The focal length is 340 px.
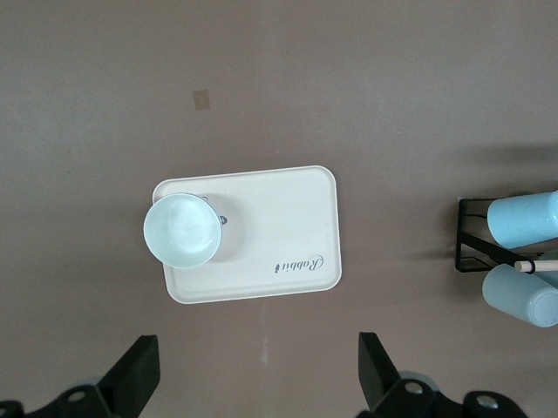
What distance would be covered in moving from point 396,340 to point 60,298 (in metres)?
0.616

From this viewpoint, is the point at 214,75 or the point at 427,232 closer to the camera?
the point at 214,75

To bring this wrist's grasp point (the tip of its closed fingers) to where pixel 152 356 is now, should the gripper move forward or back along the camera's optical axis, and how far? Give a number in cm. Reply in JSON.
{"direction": "back", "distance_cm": 2.0}

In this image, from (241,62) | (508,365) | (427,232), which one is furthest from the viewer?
(508,365)

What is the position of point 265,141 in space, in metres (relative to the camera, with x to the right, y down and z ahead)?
(-0.027, -0.118, 0.558)

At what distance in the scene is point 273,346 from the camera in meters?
0.624

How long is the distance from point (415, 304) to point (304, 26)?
0.514m

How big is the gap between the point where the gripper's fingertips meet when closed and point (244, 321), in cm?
47.3

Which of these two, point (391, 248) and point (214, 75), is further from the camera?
point (391, 248)

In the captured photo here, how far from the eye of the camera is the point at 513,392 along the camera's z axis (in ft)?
2.150

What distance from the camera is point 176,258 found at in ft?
1.795

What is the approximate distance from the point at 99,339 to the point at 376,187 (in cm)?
56.6

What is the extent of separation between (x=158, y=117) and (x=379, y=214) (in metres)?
0.405

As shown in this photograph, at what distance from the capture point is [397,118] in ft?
1.827

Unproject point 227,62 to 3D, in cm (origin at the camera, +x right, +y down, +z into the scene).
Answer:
(-8.7, -23.9, 53.4)

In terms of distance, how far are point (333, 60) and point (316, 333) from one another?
18.72 inches

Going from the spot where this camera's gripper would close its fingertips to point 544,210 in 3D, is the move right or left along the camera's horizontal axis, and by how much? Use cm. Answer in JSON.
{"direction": "right", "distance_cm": 34.6}

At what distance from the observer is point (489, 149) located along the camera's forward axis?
1.871 ft

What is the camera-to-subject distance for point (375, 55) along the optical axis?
1.765 ft

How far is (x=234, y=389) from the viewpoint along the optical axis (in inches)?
25.13

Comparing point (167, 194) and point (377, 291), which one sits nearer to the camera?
point (167, 194)

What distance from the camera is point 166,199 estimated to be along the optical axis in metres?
0.524

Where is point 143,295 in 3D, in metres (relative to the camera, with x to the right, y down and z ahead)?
(-0.247, 0.148, 0.600)

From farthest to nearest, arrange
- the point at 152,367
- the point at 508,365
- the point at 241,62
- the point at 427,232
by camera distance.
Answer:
1. the point at 508,365
2. the point at 427,232
3. the point at 241,62
4. the point at 152,367

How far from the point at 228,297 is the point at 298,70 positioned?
40.3 centimetres

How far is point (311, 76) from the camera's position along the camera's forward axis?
1.775 ft

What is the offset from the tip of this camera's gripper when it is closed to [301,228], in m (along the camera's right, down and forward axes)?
(0.044, -0.035, 0.419)
